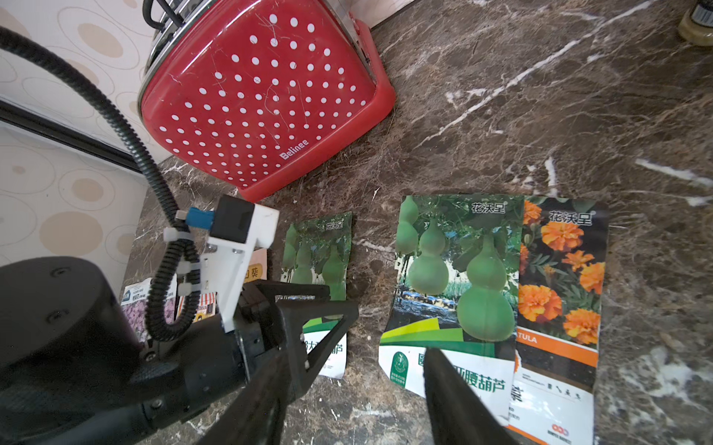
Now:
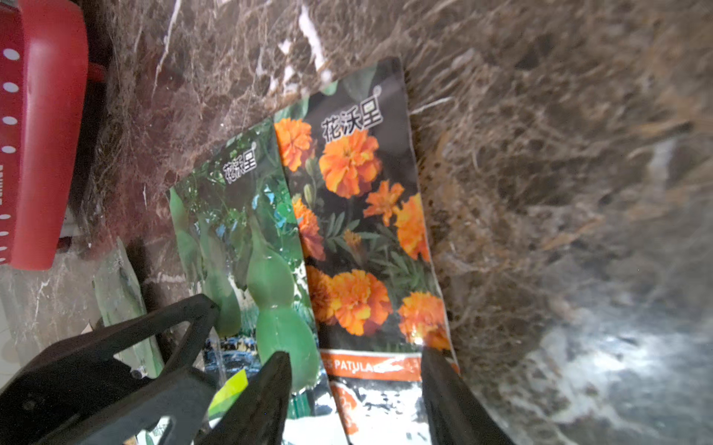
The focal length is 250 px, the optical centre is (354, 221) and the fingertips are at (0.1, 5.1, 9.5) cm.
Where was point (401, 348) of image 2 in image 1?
[560, 335]
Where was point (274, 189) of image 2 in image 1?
[513, 229]
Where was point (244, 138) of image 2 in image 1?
[498, 197]
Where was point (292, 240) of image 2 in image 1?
[514, 258]
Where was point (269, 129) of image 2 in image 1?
[520, 200]
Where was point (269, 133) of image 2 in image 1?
[520, 202]
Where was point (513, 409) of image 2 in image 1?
[625, 383]
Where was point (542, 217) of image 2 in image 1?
[664, 294]
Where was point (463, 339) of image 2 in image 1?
[602, 339]
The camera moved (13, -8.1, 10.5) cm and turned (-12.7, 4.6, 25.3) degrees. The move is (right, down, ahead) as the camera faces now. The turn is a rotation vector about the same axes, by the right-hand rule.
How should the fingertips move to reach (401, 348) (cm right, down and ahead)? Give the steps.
In image 1: (560, 335)
Lens distortion: small
Without the rotation = (560, 335) rotated by (12.7, -4.6, -25.3) degrees = (537, 187)
Shift in y = 187 - 348 = -161 px
Pixels from centre = 187 - 221 = -34 px
Depth = (focal length * move down - pixels from centre * move ahead) / shift = (250 * (-8.1) - (-34) * 10.5) / (-161) = (-2025 - (-357)) / (-161) = -1668 / (-161) = 10.4 cm
Right of the camera: about 1.9 cm
Down from the camera: about 4.9 cm
Offset = (right, down, depth) - fingertips = (1.9, 4.9, 10.4) - (0.1, 5.1, 9.5) = (1.8, -0.2, 0.9) cm
Between the fingers? maybe
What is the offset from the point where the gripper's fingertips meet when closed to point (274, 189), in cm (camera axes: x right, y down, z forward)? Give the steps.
In image 1: (513, 229)
Lens distortion: small
Without the rotation = (513, 229) rotated by (12.7, -4.6, -25.3) degrees = (470, 110)
Shift in x = 470 - 274 = 196 px
Pixels from centre = 470 - 354 = 116 px
Depth = (focal length * move right - pixels from centre * move ahead) / shift = (250 * 13 - 116 * 10.5) / 196 = (3250 - 1218) / 196 = 2032 / 196 = 10.4 cm
Right of the camera = (x - centre x) * depth / focal length = (274 - 354) * 10.4 / 250 = -3.3 cm
Down from the camera = (y - centre y) * depth / focal length = (189 - 221) * 10.4 / 250 = -1.3 cm
Offset = (right, down, depth) - fingertips = (-3.3, -1.3, 10.4) - (0.1, 5.1, 9.5) = (-3.4, -6.4, 0.9) cm
Between the fingers? no
